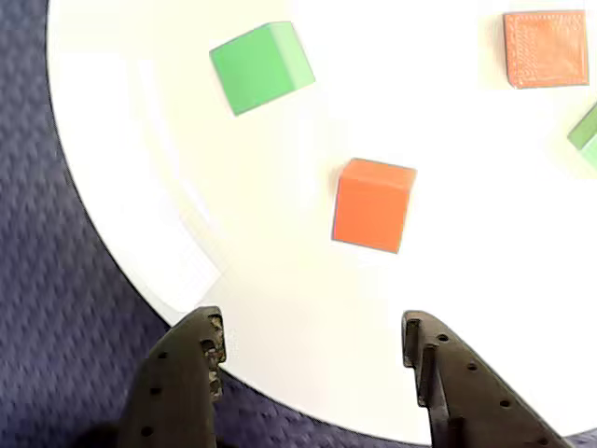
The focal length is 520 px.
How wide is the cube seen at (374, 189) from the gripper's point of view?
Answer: 21 mm
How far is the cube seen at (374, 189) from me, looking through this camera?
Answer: 149 mm
